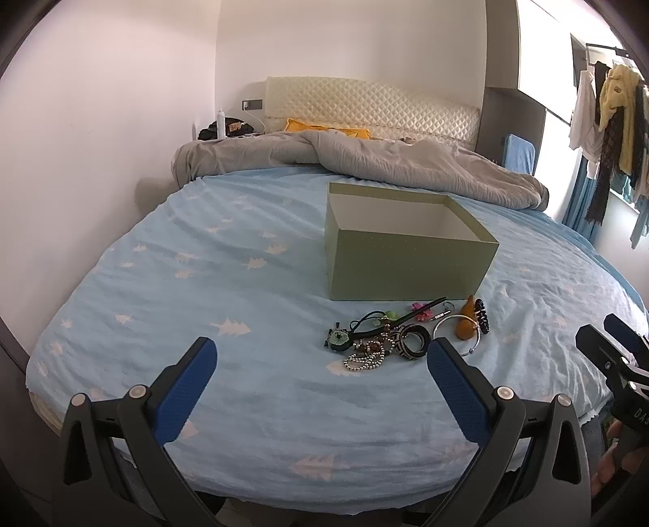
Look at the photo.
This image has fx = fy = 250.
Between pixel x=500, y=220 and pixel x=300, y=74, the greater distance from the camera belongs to pixel x=300, y=74.
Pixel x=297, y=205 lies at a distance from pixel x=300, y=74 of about 159.6 centimeters.
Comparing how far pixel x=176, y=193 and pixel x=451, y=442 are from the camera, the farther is pixel x=176, y=193.
